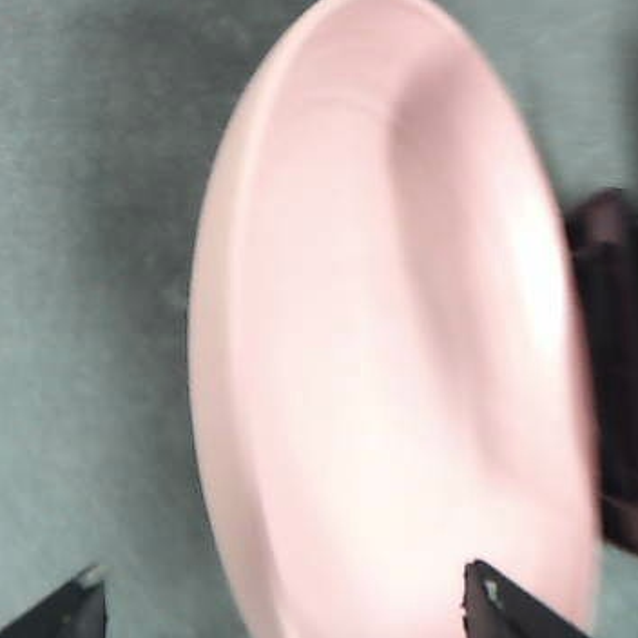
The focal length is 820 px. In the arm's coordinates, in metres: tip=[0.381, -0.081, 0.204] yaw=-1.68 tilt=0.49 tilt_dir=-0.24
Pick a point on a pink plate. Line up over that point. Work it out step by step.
Pink plate: at (388, 377)
Going straight down, the gripper lands at: (283, 576)
Error right in the picture ≈ 0.040 m
Error up in the picture ≈ 0.052 m
Picture right, in the arm's axes = (cos(yaw), sin(yaw)) = (cos(-1.68), sin(-1.68)) = (-0.109, -0.994)
Picture up, in the arm's axes = (-sin(yaw), cos(yaw)) = (0.994, -0.109)
Move = error right * picture right + error up * picture up = 0.040 * (-0.109, -0.994) + 0.052 * (0.994, -0.109) = (0.047, -0.045) m
New position = tip + move = (0.381, -0.081) + (0.047, -0.045) = (0.428, -0.126) m
Distance to move = sqrt(0.047^2 + (-0.045)^2) = 0.065 m
Lined up before moving (within 0.02 m)? 0.065 >= 0.02, so no
